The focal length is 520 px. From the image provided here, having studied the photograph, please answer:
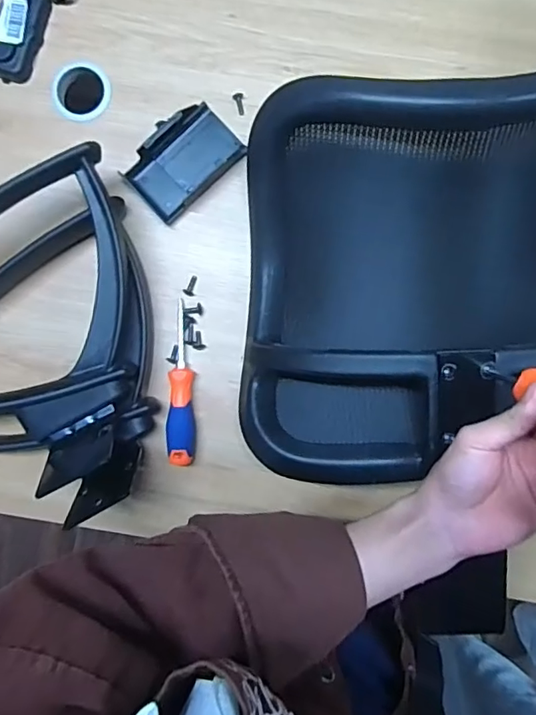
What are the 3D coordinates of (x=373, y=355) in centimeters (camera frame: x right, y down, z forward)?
(9.8, -0.3, 48.8)

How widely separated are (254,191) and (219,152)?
0.10m

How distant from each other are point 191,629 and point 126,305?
0.34m

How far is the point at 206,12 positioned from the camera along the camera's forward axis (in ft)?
1.93

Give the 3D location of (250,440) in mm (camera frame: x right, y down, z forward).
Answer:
(-17, 83, 542)

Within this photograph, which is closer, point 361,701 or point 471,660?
point 361,701

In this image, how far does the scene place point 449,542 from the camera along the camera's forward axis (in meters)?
0.37

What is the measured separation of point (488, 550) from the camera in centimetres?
36.4

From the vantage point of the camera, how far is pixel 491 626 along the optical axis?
513mm

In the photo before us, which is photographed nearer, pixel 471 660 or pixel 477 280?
pixel 477 280

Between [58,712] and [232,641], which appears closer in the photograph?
[58,712]

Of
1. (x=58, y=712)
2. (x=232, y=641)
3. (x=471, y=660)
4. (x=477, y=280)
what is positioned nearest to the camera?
(x=58, y=712)

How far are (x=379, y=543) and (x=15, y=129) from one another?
0.60m

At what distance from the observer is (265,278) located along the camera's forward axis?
1.902ft

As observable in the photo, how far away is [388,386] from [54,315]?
39.8 cm

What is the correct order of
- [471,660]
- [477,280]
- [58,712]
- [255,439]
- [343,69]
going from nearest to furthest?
[58,712] < [255,439] < [343,69] < [477,280] < [471,660]

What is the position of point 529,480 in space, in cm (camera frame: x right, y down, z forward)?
(18.6, 8.6, 37.8)

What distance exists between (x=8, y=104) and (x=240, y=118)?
27.7 cm

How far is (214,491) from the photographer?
2.040 feet

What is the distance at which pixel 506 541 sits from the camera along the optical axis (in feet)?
1.19

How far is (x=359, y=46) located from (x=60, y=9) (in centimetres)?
35.6

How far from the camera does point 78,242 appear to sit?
23.79 inches

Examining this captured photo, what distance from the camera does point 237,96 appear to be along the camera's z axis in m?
0.59
